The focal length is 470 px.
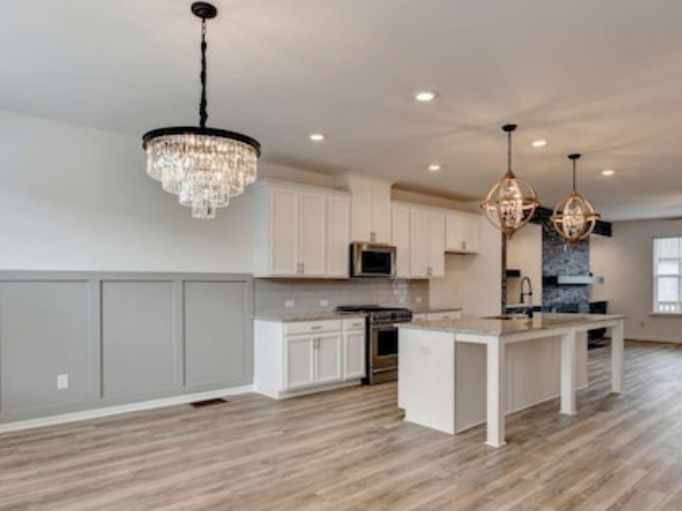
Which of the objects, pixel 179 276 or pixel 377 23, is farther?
pixel 179 276

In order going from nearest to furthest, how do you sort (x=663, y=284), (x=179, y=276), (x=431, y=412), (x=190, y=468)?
(x=190, y=468)
(x=431, y=412)
(x=179, y=276)
(x=663, y=284)

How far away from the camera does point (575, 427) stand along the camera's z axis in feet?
13.1

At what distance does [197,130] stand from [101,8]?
30.2 inches

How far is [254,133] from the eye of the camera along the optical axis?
14.8ft

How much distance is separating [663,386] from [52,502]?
6.27m

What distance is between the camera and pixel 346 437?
12.3ft

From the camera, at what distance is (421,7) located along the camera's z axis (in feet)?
8.19

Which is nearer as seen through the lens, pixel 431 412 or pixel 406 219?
pixel 431 412

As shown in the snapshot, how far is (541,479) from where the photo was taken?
116 inches

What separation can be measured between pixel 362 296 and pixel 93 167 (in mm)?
3527

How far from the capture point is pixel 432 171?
5912 millimetres

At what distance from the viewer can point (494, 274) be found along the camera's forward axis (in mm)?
7586

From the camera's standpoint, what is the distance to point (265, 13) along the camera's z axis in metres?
2.56

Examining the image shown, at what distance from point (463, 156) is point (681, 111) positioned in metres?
1.96

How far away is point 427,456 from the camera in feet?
10.8

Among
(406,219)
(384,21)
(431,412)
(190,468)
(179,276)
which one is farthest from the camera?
(406,219)

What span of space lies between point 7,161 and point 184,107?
1.57 meters

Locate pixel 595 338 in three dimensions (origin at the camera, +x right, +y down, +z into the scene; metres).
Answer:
(5.08, 1.67, 9.32)

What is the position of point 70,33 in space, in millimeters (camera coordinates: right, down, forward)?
(-1533, -1254, 2769)

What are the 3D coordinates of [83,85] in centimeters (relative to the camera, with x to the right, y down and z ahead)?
(-184, -121, 347)

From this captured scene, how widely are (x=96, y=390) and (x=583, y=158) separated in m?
5.55

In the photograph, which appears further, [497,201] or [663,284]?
[663,284]
